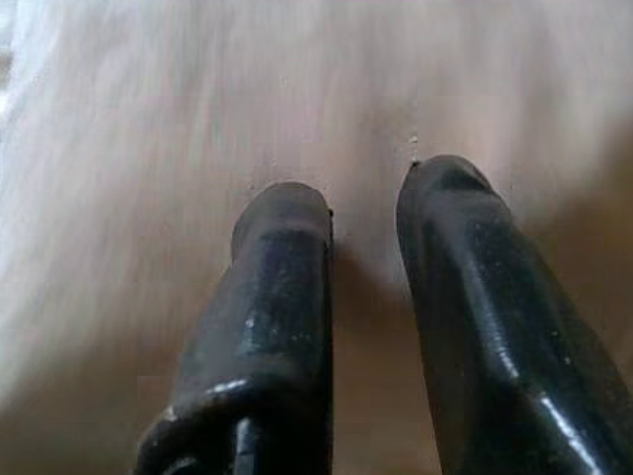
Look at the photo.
the surface at (541, 268) or the surface at (139, 217) nearer camera	surface at (541, 268)
